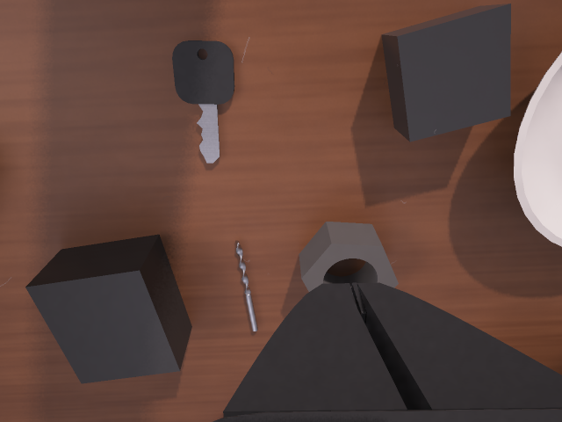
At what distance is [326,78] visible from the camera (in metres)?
0.152

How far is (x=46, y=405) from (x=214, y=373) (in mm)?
110

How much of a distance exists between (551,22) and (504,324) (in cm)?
15.2

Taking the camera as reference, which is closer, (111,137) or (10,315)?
(111,137)

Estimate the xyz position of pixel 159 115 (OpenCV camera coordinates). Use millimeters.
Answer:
(-51, -40, 157)

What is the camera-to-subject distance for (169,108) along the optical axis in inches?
6.14

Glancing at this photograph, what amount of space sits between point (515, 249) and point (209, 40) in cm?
17.3

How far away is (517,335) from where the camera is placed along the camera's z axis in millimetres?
215

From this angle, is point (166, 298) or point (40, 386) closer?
point (166, 298)

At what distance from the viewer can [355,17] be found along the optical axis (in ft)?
0.466

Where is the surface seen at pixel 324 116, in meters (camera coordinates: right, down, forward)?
(0.018, -0.039, 0.158)

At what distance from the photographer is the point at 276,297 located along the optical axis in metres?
0.200

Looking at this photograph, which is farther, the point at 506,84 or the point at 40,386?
the point at 40,386

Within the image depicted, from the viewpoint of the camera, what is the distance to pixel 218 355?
0.219 metres

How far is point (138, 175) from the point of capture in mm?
169

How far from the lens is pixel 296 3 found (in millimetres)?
140

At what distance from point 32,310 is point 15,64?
0.416 ft
